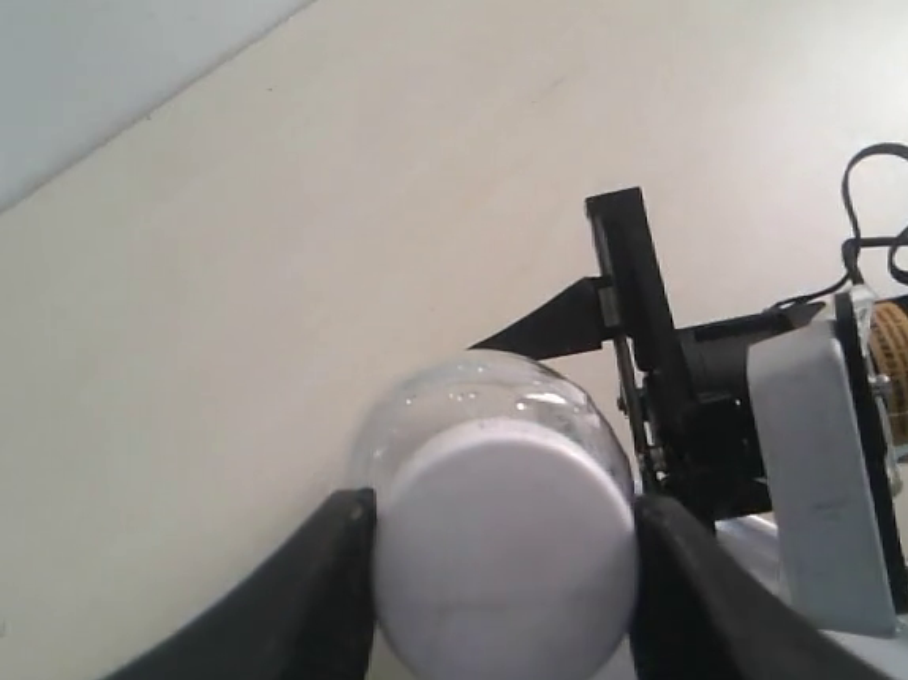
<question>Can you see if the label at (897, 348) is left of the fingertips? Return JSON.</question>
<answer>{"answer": false}</answer>
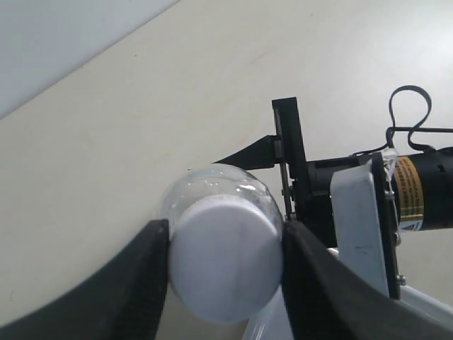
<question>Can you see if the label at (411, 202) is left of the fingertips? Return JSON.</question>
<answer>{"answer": false}</answer>
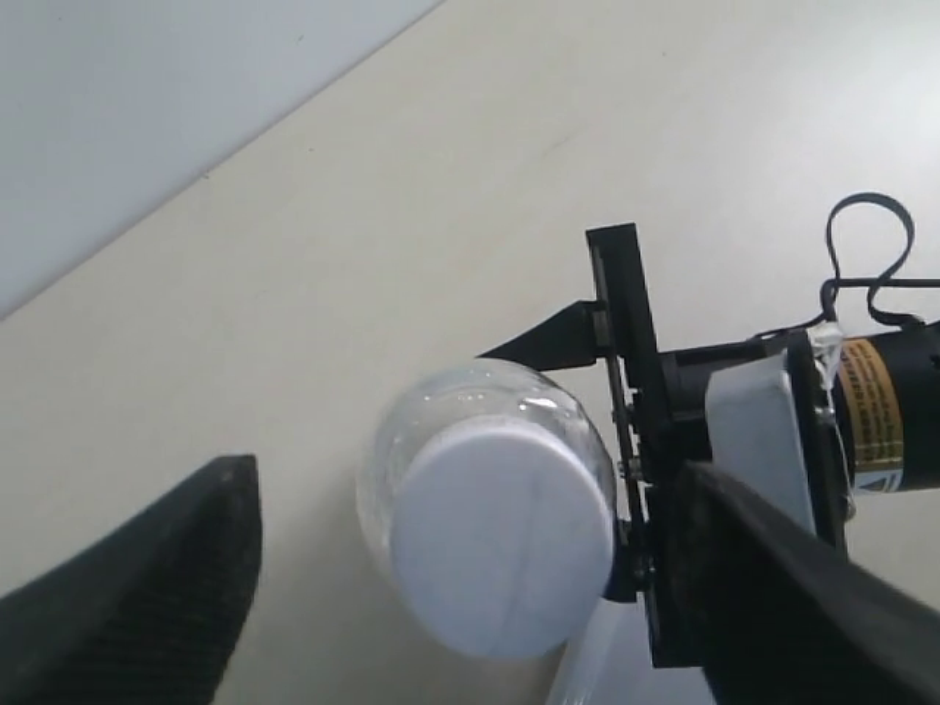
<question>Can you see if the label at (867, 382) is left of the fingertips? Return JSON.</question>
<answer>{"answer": false}</answer>
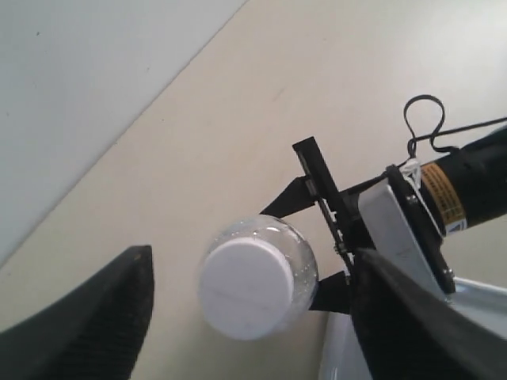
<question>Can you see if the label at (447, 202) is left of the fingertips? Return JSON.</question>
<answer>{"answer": false}</answer>
